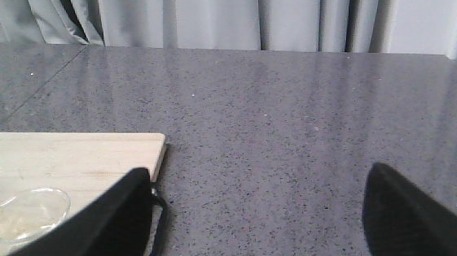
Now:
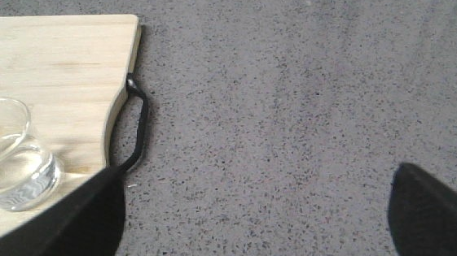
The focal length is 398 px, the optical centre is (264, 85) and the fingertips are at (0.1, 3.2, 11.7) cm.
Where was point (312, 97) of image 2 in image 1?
[321, 210]
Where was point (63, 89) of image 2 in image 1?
[92, 194]
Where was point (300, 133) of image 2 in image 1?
[309, 244]
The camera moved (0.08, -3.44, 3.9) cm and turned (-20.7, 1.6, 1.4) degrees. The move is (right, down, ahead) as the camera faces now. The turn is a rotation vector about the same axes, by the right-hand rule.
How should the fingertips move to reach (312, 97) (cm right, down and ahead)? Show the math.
In image 1: (321, 210)
Lens distortion: small
Corrected for the turn = (321, 210) rotated by (20.7, -1.6, -1.4) degrees = (309, 61)
Disparity in y = 61 - 97 = -36 px
Pixels from centre = 61 - 85 = -24 px
Depth = (focal length * move down - pixels from centre * move ahead) / disparity = (398 * (-3.44) - (-24) * 3.9) / (-36) = (-1369.12 - (-93.6)) / (-36) = -1275.52 / (-36) = 35.4 cm
Right of the camera = (x - centre x) * depth / focal length = (312 - 264) * 35.4 / 398 = 4.3 cm
Down from the camera = (y - centre y) * depth / focal length = (97 - 85) * 35.4 / 398 = 1.1 cm
Offset = (right, down, depth) - fingertips = (4.3, 1.1, 35.4) - (0.1, 3.2, 11.7) = (4.2, -2.1, 23.7) cm
If I closed now, would that point be between the fingertips? no
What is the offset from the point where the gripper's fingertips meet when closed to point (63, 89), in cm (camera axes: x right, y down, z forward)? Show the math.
In image 1: (92, 194)
Lens distortion: small
Corrected for the turn = (92, 194) rotated by (20.7, -1.6, -1.4) degrees = (86, 52)
Disparity in y = 52 - 89 = -37 px
Pixels from centre = 52 - 85 = -33 px
Depth = (focal length * move down - pixels from centre * move ahead) / disparity = (398 * (-3.44) - (-33) * 3.9) / (-37) = (-1369.12 - (-128.7)) / (-37) = -1240.42 / (-37) = 33.5 cm
Right of the camera ≈ -16.7 cm
Down from the camera ≈ 0.4 cm
Offset = (right, down, depth) - fingertips = (-16.7, 0.4, 33.5) - (0.1, 3.2, 11.7) = (-16.8, -2.8, 21.8) cm
If I closed now, would that point be between the fingertips? no
